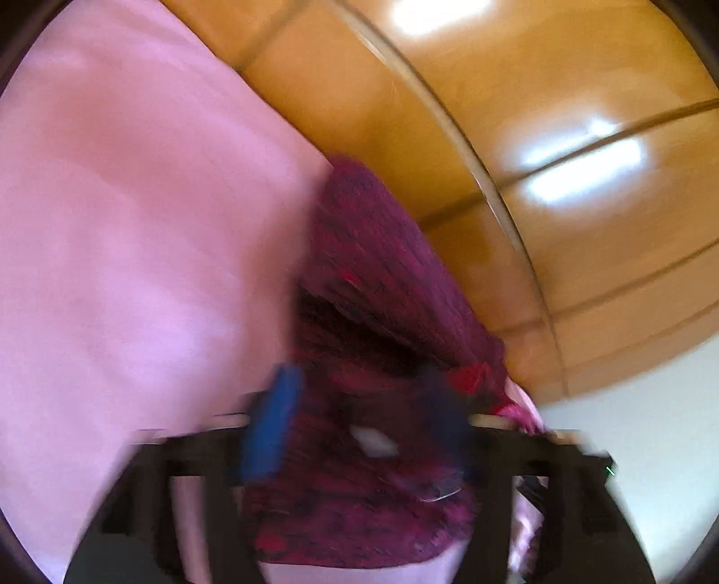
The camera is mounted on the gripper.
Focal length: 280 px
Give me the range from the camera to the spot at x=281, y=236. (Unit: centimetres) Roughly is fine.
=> 20 cm
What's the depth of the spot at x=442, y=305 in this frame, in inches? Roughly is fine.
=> 10 in
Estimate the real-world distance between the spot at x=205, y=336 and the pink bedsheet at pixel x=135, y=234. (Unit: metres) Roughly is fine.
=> 0.07 m
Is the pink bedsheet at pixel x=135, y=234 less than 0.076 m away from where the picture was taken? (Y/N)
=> N
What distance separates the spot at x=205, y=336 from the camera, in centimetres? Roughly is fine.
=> 13 cm
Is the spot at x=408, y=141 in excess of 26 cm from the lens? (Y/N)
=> Y
